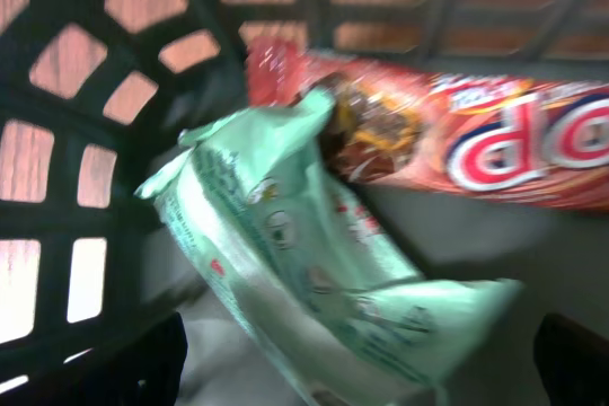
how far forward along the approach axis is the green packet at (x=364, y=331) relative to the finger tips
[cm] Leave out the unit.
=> 0.7
